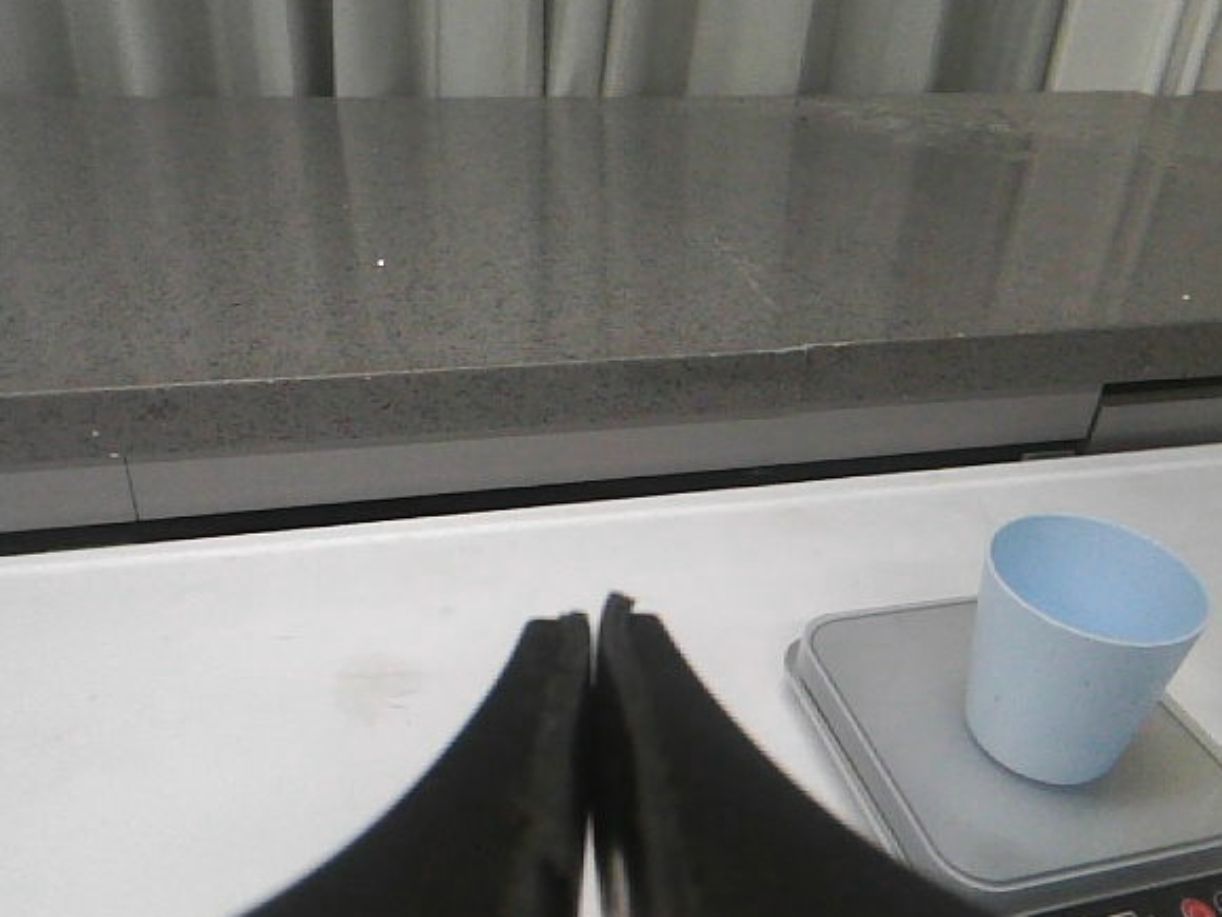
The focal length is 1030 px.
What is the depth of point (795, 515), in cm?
61.0
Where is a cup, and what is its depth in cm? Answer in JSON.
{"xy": [1079, 646], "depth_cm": 34.8}
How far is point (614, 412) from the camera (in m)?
0.58
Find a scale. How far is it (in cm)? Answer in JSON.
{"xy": [904, 724], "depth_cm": 42.0}
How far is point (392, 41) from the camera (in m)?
1.06
